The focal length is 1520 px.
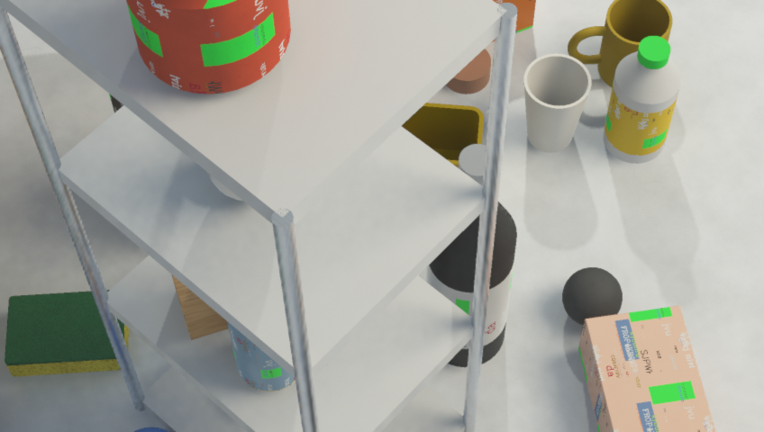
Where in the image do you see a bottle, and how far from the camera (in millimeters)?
[641,103], 1457 millimeters

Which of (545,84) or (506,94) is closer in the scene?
(506,94)

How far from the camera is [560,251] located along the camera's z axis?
1.495 m

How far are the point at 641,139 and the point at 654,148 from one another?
0.026 meters

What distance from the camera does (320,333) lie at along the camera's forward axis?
3.252ft

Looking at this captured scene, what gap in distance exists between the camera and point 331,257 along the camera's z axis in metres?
1.020

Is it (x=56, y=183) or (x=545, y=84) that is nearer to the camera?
(x=56, y=183)

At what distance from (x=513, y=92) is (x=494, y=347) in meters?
0.309

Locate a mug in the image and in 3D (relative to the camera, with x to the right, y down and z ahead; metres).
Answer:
(629, 26), at (0.260, -0.199, 1.598)

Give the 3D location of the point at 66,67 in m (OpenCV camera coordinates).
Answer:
(-0.336, -0.159, 1.618)

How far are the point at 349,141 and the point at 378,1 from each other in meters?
0.099

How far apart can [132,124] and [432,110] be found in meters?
0.479

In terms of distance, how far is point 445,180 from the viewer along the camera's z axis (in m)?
1.050

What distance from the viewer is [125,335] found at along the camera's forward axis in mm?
1433

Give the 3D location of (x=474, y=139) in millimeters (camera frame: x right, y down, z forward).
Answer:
(93, -77, 1531)

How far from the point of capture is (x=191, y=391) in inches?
55.30

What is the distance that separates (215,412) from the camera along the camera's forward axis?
139.4cm

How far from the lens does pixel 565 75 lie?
59.86 inches

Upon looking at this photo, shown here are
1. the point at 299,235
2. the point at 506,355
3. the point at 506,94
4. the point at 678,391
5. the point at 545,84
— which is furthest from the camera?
the point at 545,84
